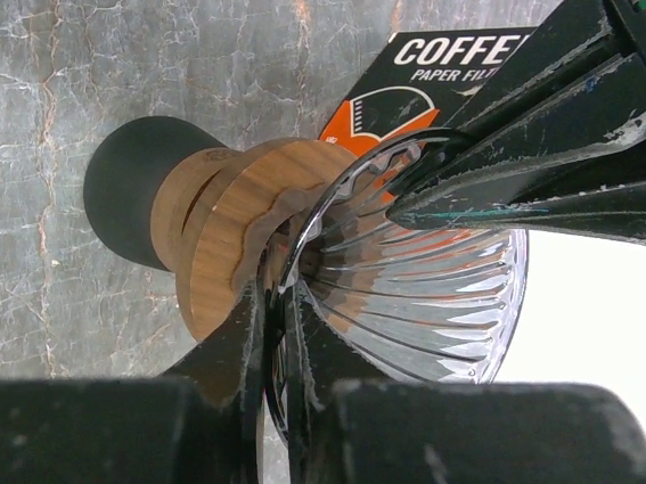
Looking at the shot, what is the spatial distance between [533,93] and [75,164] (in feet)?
0.754

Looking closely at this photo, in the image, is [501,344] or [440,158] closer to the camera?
[440,158]

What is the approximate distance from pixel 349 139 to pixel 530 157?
236 millimetres

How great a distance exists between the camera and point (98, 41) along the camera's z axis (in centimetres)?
25.2

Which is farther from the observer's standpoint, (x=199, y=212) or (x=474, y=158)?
(x=199, y=212)

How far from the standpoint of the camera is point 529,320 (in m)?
0.604

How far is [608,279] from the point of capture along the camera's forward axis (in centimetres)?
55.6

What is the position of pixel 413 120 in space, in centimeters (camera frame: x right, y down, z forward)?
(5.9, -8.1, 33.1)

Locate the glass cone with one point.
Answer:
(422, 293)

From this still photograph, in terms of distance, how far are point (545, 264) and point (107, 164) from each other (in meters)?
0.512

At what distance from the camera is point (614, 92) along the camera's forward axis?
0.385ft

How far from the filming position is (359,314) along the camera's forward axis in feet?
0.650

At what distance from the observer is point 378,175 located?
159 millimetres

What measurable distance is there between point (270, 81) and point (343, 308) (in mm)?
198

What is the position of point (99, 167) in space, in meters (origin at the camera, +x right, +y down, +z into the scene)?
(-0.122, -0.041, 0.259)

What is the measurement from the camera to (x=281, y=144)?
17.6 centimetres

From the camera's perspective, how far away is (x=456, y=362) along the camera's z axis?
193 millimetres
